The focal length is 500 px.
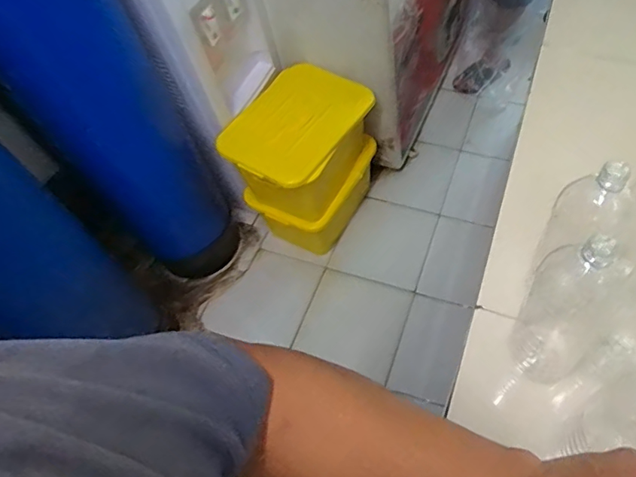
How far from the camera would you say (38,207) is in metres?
1.644

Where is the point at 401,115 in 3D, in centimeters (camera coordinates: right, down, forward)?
(28.4, -41.3, 162.1)

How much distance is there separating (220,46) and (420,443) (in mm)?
1190

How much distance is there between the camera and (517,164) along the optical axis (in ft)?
2.541

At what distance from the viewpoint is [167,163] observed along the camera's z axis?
158.6 cm

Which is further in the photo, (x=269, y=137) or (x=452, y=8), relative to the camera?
(x=452, y=8)

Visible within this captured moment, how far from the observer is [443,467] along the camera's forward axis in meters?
0.326

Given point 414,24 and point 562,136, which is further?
point 414,24

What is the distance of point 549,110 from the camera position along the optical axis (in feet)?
2.781

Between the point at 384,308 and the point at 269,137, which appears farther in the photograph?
the point at 384,308

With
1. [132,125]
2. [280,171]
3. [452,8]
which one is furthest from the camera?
[452,8]

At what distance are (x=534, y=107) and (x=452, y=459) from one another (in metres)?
0.718

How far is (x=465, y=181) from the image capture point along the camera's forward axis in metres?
1.808

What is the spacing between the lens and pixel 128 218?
1720 mm

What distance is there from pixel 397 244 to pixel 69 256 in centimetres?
104.6

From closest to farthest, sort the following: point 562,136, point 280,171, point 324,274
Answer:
point 562,136
point 280,171
point 324,274

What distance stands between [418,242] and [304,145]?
1.930 ft

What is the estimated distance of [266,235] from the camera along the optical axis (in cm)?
178.3

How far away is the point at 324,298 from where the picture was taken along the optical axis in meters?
1.687

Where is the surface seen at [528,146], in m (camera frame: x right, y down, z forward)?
(0.359, -0.157, 0.787)

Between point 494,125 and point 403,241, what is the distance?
2.105ft

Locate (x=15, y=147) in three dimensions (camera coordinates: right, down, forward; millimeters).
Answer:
(-803, -254, 1536)

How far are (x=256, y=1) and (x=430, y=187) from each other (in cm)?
85.5
